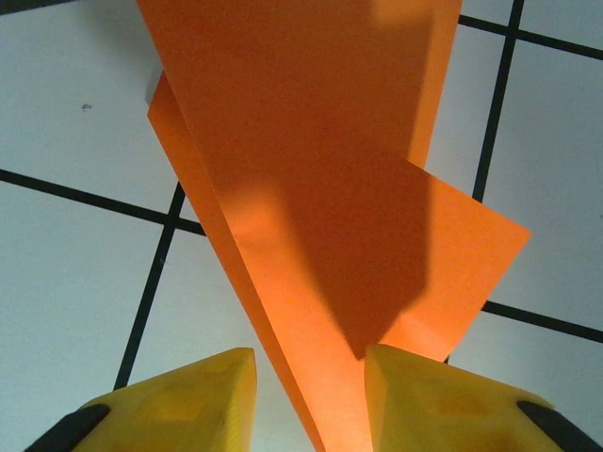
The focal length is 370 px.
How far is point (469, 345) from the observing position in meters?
0.123

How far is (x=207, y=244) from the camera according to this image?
0.126m

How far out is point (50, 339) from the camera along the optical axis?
12.2cm

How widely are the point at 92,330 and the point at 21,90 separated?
0.090 meters

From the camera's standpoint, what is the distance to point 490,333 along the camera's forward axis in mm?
124

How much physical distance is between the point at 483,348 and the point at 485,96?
0.291 ft

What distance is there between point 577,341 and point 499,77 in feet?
0.314

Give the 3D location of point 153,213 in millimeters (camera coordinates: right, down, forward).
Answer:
(-51, -6, 127)

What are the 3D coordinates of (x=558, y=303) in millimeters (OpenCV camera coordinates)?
(87, 25, 125)

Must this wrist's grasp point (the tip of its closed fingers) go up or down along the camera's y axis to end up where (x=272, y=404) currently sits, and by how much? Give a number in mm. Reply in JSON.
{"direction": "down", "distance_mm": 22}

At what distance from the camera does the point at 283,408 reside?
0.395 feet

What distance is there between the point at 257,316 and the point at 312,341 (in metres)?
0.022

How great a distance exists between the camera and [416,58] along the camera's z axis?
131 mm

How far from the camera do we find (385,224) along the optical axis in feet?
0.365

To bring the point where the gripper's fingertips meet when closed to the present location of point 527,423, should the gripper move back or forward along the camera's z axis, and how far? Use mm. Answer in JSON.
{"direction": "back", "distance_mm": 36}

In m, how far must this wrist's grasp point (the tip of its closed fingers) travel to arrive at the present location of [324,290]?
0.024

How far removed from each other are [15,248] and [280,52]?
0.113 m

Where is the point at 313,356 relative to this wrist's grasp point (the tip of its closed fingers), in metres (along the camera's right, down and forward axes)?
(0.002, 0.004, 0.019)

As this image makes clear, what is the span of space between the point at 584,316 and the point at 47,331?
180 mm

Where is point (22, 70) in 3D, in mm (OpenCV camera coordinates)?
(-101, -58, 133)

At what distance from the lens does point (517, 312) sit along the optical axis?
0.125 metres

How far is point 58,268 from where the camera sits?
0.410 feet
